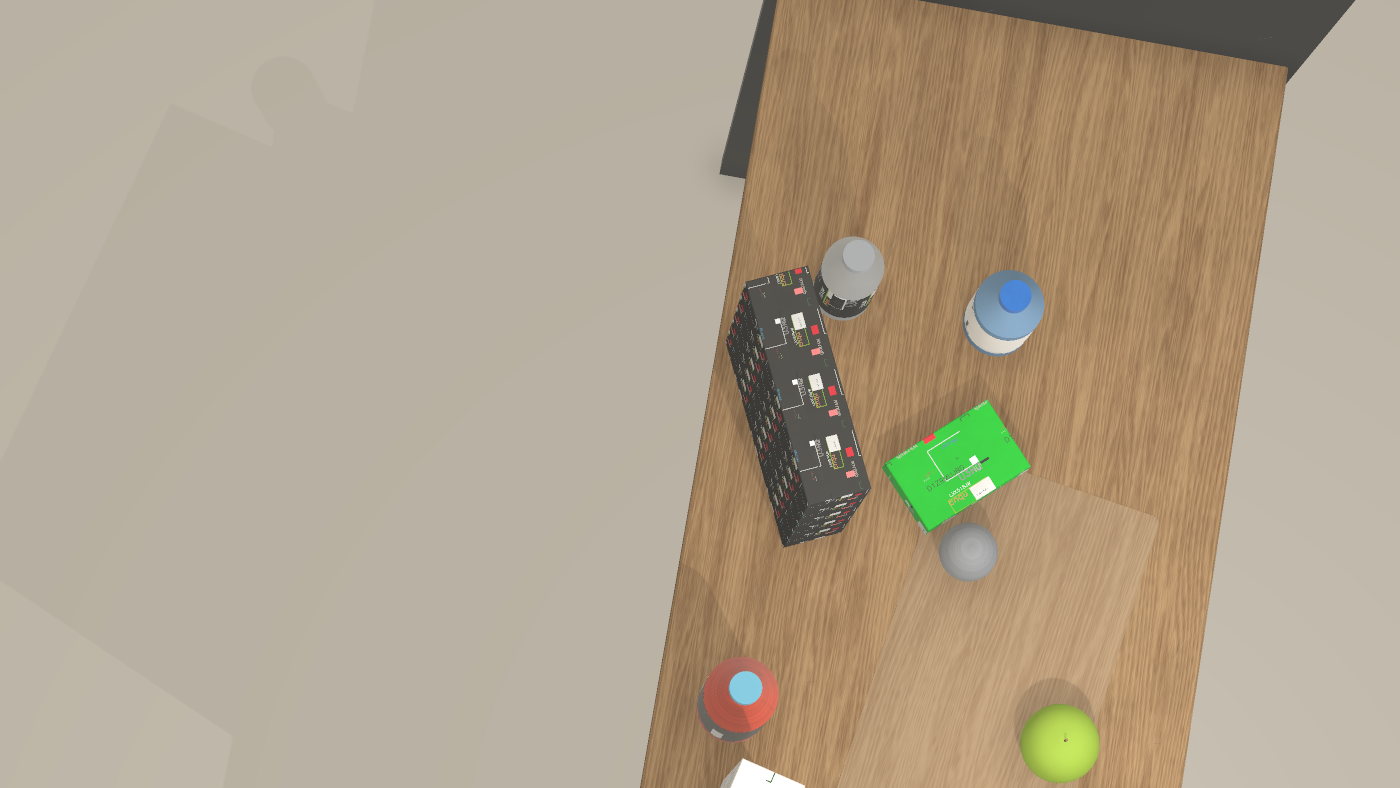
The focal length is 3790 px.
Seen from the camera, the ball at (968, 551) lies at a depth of 11.9ft.
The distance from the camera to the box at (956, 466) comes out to 12.0ft.
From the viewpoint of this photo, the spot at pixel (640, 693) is 14.9ft away.
